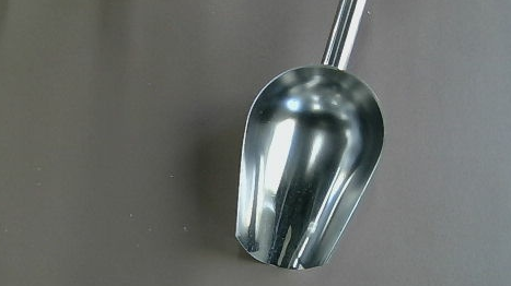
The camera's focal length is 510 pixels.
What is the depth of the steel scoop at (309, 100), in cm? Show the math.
Actual span: about 8.5 cm
Opposite edges: (261, 91), (381, 115)
Span in pixels = sqrt((381 - 261)^2 + (115 - 91)^2) = 122 px
Distance = focal length * actual span / span in pixels = 510 * 8.5 / 122 = 35.5 cm
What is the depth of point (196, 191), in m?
0.391
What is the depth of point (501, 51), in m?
0.394
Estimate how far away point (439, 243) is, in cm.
37.9
